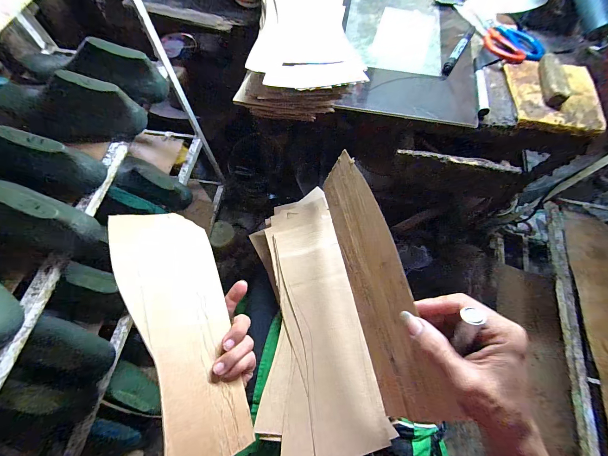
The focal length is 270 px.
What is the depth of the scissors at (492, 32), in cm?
54.0
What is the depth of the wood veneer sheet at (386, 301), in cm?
33.0
